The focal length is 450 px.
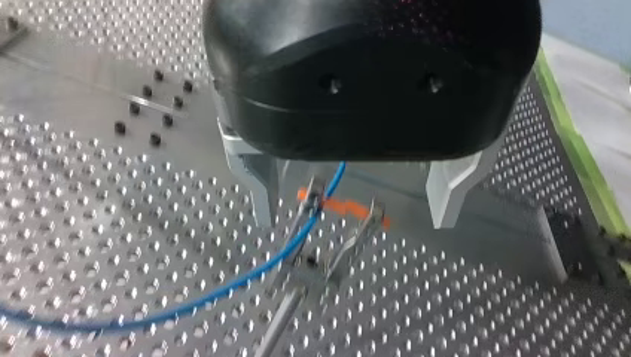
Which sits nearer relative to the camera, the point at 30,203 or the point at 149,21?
the point at 30,203

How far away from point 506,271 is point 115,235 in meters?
0.347

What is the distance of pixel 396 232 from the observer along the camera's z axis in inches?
16.60

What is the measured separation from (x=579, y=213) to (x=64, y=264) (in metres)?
0.545

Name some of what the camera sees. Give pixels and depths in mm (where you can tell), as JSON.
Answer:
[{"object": "post", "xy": [287, 316], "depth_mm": 236}, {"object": "cable", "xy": [225, 287]}, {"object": "clip", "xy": [372, 214]}]

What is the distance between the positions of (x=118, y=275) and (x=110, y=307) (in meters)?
0.023

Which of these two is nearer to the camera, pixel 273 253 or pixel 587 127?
pixel 273 253

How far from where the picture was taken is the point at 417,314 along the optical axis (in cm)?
36.7

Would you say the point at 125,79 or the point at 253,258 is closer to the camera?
the point at 253,258

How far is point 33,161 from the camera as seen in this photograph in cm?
34.4

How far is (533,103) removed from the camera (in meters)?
0.732

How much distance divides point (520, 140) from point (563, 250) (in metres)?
0.200

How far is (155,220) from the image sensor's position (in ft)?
1.127

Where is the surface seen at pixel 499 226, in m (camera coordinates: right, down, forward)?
(0.190, 0.041, 0.481)

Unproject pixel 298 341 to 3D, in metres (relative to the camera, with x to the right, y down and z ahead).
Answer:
(-0.015, 0.107, 0.315)

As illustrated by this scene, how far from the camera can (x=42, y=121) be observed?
0.373 metres

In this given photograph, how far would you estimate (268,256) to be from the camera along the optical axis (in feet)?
1.167

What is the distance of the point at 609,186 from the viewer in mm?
626
